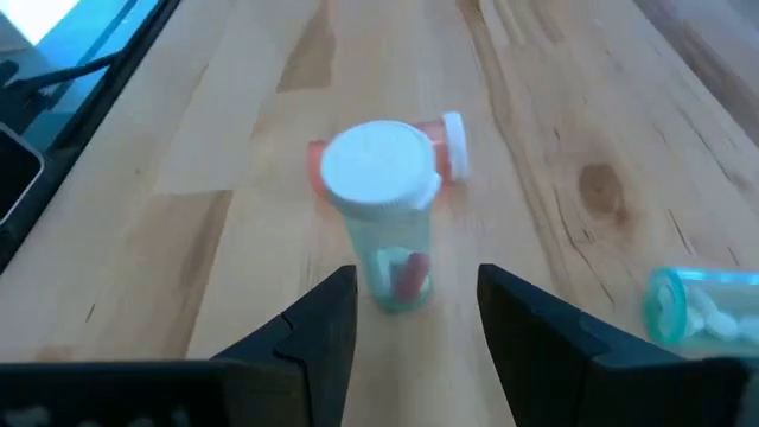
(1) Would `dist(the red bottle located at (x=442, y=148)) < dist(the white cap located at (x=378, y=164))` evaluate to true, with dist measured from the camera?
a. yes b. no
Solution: b.
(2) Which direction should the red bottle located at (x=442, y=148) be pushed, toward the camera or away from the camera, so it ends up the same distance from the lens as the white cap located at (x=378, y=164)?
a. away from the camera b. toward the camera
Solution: b.
